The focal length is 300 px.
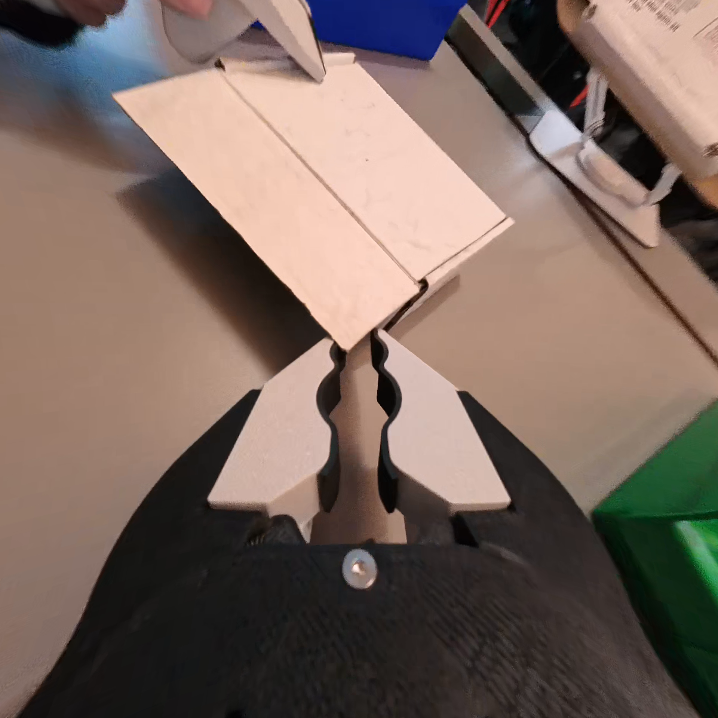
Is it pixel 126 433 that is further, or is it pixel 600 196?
pixel 600 196

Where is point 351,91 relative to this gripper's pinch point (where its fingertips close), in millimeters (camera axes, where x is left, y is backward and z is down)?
(4, -32, -150)

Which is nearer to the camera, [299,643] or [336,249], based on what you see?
[299,643]

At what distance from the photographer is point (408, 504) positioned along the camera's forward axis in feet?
0.238

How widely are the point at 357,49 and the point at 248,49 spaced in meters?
0.135

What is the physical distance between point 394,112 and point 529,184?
238mm

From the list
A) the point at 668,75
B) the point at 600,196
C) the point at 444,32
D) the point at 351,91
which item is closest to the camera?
the point at 351,91

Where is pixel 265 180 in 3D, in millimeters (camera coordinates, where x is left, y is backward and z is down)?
(43, -139, -82)

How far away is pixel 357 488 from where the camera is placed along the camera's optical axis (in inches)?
5.81

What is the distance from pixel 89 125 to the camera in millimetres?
170

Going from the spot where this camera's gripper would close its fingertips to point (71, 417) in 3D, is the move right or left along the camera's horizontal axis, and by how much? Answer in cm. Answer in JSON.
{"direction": "left", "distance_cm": 11.3}

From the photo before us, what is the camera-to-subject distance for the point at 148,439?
125 mm

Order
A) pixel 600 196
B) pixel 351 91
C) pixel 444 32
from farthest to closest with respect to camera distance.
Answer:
pixel 600 196 → pixel 444 32 → pixel 351 91

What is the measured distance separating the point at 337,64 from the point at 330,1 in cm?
16.2

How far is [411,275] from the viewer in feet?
0.471

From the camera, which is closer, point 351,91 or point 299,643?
point 299,643

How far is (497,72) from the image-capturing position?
1.490ft

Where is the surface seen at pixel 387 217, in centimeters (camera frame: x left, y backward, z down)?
(-1.5, -15.3, -7.2)

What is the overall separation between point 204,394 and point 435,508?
116 mm

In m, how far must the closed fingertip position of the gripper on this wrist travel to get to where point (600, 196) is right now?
0.456

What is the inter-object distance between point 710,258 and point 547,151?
354.0 centimetres

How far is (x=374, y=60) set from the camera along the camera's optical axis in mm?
325

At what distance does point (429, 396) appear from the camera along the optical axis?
0.301 ft

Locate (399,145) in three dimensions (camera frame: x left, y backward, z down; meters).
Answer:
(-0.024, -0.180, -0.127)

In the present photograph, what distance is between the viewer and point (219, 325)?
155 millimetres

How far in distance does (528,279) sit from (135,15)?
0.364 metres

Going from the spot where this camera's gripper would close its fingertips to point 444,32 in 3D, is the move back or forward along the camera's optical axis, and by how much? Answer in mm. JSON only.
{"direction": "forward", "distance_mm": 198}
